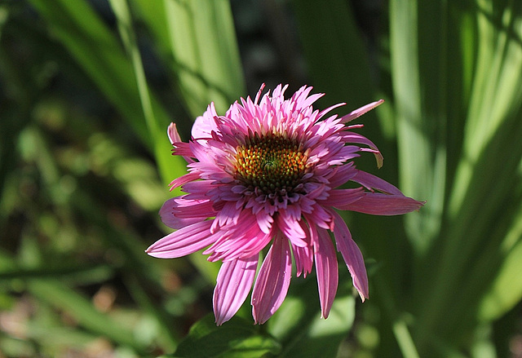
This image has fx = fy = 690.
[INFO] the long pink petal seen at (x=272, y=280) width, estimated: 0.9 cm
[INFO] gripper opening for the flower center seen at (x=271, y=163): 2.2 cm
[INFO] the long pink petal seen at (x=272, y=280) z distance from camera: 20.1 cm
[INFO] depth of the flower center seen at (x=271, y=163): 21.9 cm
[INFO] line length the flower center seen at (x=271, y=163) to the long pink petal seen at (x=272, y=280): 3.9 cm
